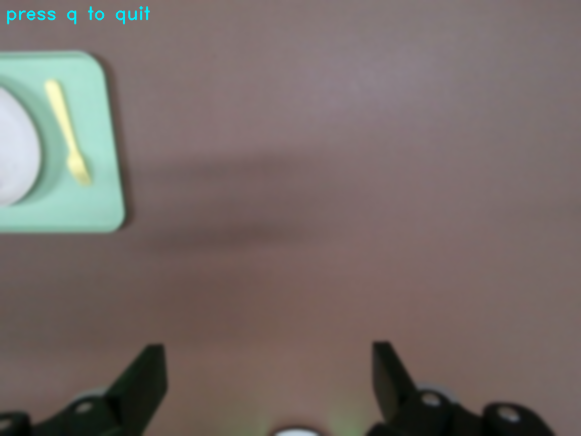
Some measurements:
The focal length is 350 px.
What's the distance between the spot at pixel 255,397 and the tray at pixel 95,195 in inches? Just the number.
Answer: 17.8
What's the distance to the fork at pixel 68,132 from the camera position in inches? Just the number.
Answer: 20.5
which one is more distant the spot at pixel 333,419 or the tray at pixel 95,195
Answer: spot at pixel 333,419
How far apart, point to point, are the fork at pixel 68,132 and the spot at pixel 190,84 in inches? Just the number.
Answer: 7.9
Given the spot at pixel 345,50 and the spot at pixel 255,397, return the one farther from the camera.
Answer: spot at pixel 255,397
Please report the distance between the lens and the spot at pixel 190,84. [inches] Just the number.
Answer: 19.5
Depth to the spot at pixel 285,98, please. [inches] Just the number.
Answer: 19.5
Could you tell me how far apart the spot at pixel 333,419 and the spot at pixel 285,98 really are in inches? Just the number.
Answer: 22.7
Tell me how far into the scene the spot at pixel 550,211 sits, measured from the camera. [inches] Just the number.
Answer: 20.5
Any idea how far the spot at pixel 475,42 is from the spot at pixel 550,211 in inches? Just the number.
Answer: 10.7
